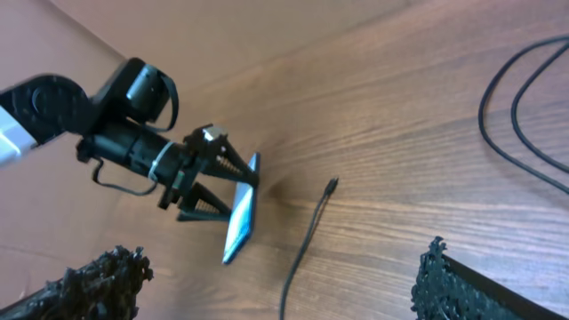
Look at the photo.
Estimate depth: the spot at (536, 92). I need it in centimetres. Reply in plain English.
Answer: That's 32.4 cm.
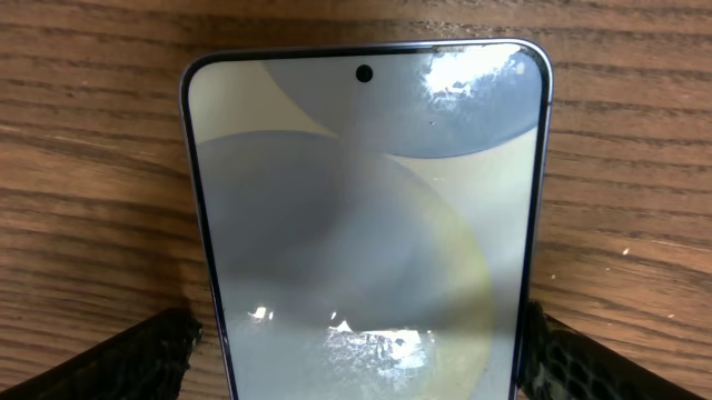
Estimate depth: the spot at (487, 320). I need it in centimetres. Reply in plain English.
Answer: That's 9.1 cm.
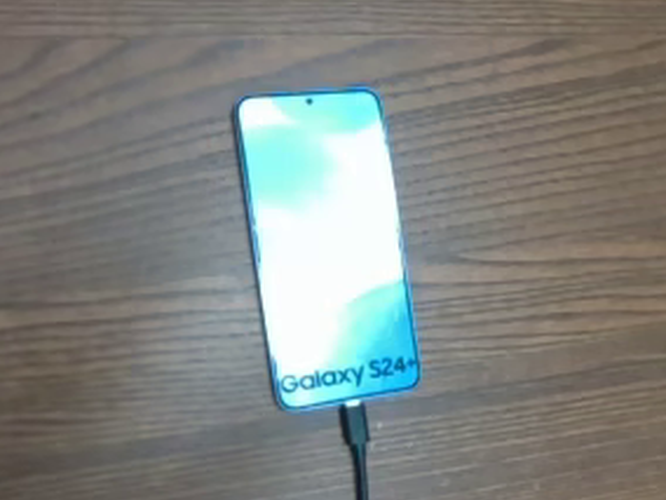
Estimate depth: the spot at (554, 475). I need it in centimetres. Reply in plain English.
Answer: That's 40.8 cm.
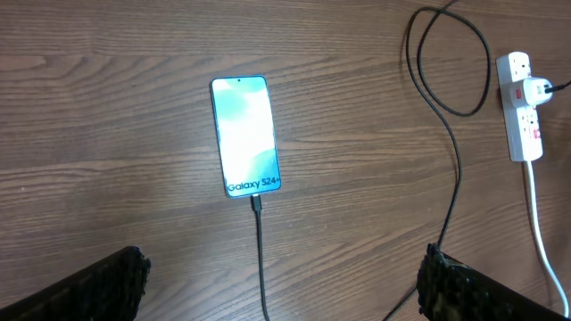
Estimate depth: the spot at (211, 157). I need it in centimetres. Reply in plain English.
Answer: That's 37.8 cm.
